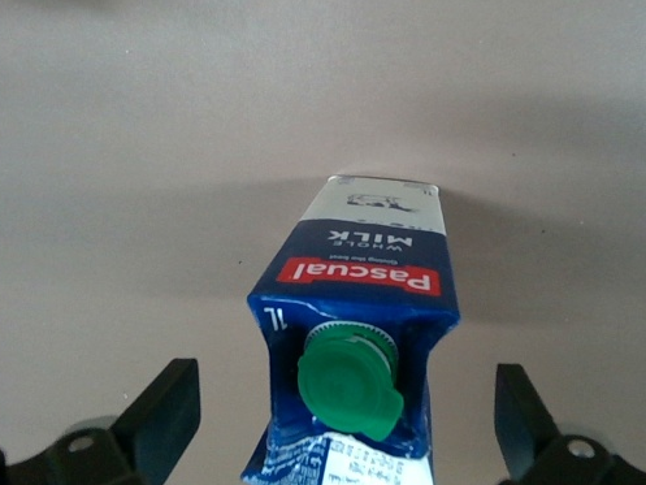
Q1. Judging by the image, how wide do you think the green cap seen at 347,364 is?
(A) 1in (B) 2in
A1. (A)

